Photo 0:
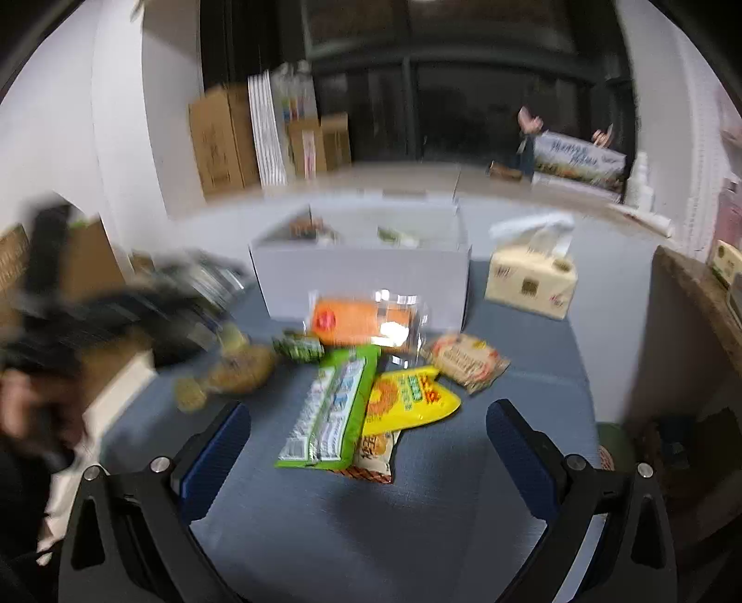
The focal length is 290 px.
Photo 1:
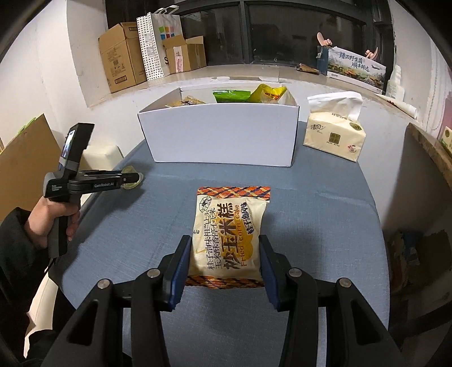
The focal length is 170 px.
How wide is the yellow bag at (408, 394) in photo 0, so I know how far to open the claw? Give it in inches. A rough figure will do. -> 3 inches
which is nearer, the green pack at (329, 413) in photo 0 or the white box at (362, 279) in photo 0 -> the green pack
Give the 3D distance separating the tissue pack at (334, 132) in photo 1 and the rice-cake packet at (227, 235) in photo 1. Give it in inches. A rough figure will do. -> 13 inches
